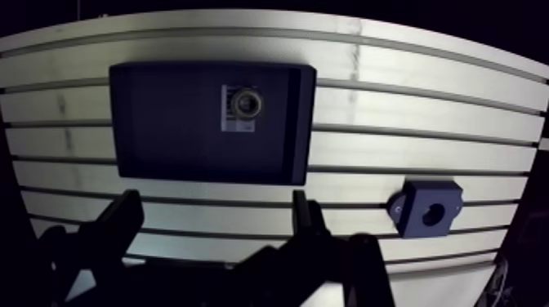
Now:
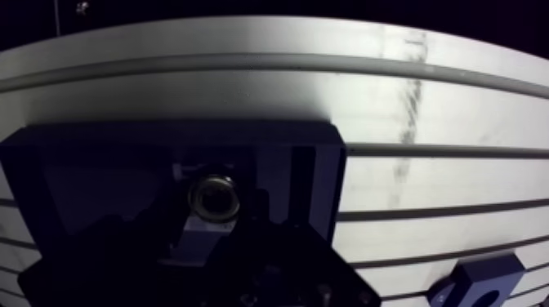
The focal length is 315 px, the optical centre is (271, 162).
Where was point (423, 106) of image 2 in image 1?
[362, 59]
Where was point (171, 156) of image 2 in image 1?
[221, 80]
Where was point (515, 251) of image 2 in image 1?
[454, 178]
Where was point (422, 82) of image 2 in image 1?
[360, 46]
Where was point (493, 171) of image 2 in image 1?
[417, 105]
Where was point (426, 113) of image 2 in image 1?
[364, 63]
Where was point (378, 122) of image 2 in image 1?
[335, 66]
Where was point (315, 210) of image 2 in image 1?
[301, 107]
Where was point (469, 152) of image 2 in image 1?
[396, 90]
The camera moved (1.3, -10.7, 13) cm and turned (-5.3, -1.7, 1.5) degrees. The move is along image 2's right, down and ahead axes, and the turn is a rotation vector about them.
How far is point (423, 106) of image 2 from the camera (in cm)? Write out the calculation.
Same point in image 1: (362, 59)
Lens distortion: too large to triangulate
Depth ≈ 16.6 cm
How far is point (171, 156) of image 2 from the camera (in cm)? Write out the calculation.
Same point in image 1: (221, 80)
Lens distortion: small
With the camera's turn undone = (221, 80) rotated by (5.3, 1.7, -1.5) degrees = (227, 50)
Disparity in y = 50 - 156 = -106 px
Pixels from centre = 50 - 162 = -112 px
Depth = (focal length · move down - pixels from centre · move ahead) / disparity = (315 · (-10.7) - (-112) · 13) / (-106) = (-3370.5 - (-1456)) / (-106) = -1914.5 / (-106) = 18.1 cm
